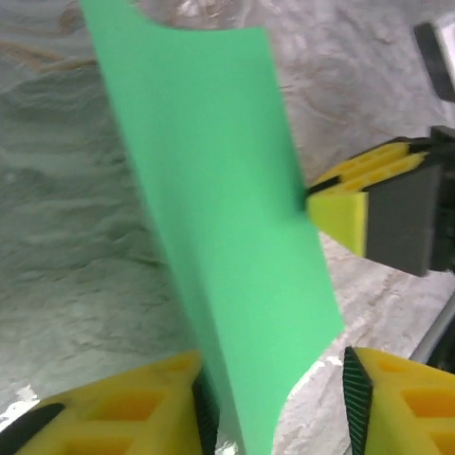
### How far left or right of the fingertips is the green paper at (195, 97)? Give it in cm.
Left by 3.8 centimeters

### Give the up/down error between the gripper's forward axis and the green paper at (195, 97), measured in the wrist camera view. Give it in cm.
Up by 5.4 centimeters

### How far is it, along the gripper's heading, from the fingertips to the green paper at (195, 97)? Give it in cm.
10.0 centimeters

